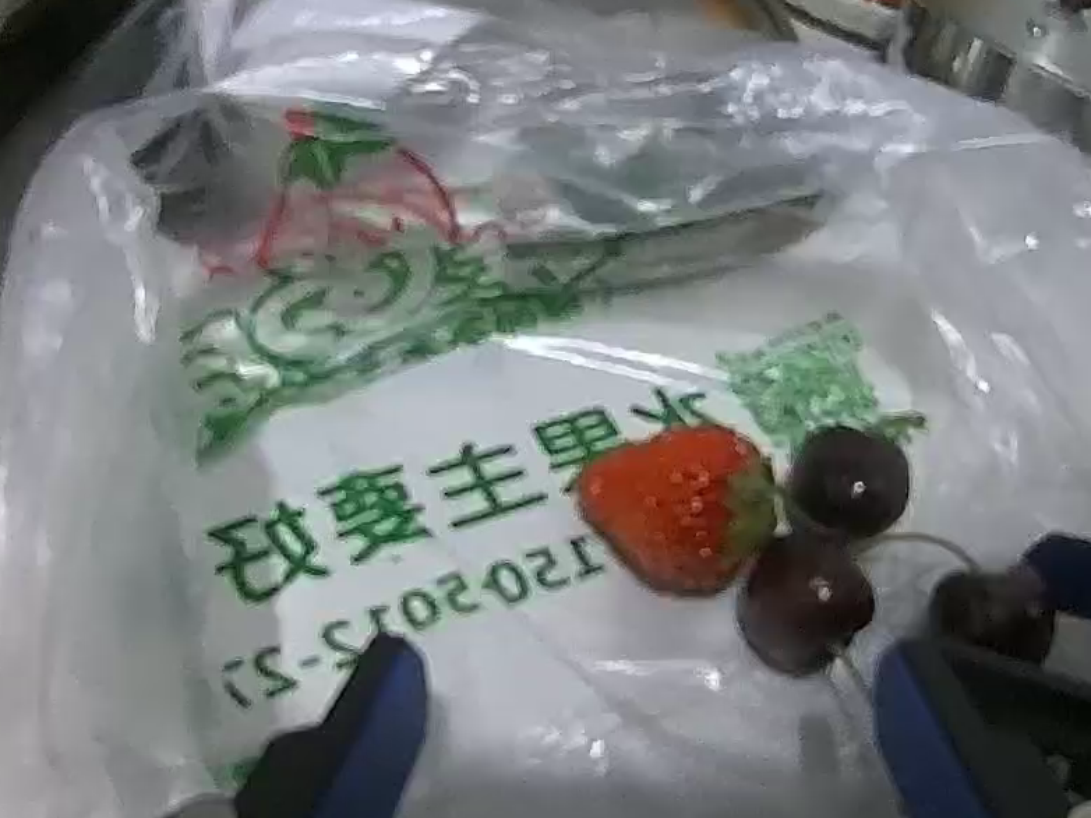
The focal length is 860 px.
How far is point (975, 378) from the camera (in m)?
0.214
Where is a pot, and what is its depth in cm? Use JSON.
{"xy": [1009, 45], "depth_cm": 30.6}
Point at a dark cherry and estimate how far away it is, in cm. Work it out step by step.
Pixel: (807, 599)
Endpoints: (754, 652), (848, 551)
Apparent size = √((848 - 754)² + (652 - 551)²) = 138 px
Physical size ≈ 2.6 cm
Depth = focal length · physical size / apparent size = 860 · 2.6 / 138 = 16.2 cm
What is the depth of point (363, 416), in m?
0.193
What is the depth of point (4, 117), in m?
0.214
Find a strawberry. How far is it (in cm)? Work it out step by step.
Pixel: (684, 504)
Endpoints: (622, 561), (744, 438)
Apparent size = √((744 - 622)² + (561 - 438)²) = 173 px
Physical size ≈ 3.4 cm
Depth = focal length · physical size / apparent size = 860 · 3.4 / 173 = 16.9 cm
